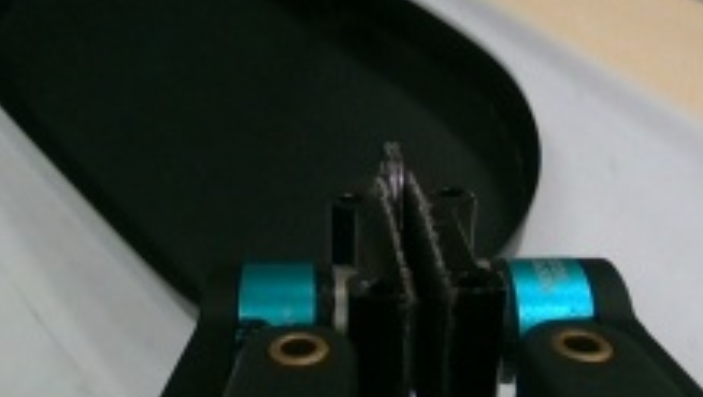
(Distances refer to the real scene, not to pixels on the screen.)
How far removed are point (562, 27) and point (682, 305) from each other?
0.155 meters

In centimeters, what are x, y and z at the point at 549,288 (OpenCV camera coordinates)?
(2.3, 1.1, 8.4)

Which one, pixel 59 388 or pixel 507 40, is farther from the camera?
pixel 507 40

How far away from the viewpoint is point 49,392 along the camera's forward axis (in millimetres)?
249

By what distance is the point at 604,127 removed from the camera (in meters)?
0.294

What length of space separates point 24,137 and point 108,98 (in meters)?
0.041

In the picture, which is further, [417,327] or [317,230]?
[317,230]

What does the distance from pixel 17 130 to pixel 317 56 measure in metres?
0.142

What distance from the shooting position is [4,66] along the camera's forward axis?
338 millimetres

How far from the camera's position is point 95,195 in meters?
0.283

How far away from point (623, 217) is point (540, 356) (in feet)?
0.715

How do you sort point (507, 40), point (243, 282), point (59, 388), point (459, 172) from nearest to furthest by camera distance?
point (243, 282), point (59, 388), point (459, 172), point (507, 40)

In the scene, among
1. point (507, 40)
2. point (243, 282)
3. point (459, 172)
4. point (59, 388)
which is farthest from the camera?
point (507, 40)

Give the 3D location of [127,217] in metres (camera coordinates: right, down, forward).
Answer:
(-0.092, 0.008, 0.284)

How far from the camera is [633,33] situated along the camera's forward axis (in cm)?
34.2

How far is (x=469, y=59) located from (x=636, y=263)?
0.337 feet

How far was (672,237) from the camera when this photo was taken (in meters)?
0.264

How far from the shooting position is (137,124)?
31.2 centimetres

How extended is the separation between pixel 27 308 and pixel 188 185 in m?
0.080

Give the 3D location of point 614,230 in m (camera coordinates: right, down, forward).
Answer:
(0.099, 0.012, 0.268)

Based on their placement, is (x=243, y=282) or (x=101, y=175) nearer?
(x=243, y=282)

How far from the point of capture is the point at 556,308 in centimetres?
8.2

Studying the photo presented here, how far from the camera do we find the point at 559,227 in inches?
10.64
